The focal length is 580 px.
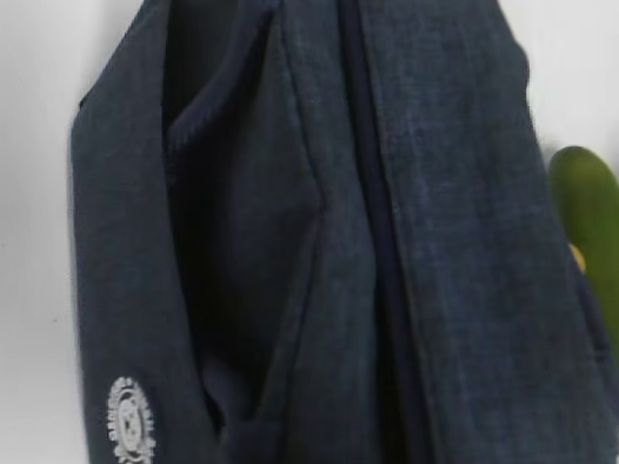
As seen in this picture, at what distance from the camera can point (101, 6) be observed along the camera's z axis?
0.369 meters

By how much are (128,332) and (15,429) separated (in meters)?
0.099

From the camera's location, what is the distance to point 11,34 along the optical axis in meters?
0.343

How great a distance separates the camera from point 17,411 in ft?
0.956

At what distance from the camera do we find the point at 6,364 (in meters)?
0.295

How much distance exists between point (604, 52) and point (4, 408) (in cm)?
55.0

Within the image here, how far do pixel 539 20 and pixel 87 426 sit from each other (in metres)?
0.484

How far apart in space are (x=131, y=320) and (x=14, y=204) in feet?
0.412

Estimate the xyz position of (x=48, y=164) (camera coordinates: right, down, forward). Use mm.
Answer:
(-149, -39, 330)

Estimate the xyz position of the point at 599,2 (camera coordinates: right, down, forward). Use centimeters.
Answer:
(27.7, -21.9, 55.7)

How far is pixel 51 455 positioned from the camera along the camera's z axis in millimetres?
291

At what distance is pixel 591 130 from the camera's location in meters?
0.500

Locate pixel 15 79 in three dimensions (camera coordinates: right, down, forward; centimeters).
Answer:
(-17.1, -8.9, 33.6)

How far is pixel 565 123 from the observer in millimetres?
492

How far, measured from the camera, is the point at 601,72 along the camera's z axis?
0.527m

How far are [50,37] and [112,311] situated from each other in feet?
0.635

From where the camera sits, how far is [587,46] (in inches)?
20.94

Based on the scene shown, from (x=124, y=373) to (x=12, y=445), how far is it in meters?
0.090
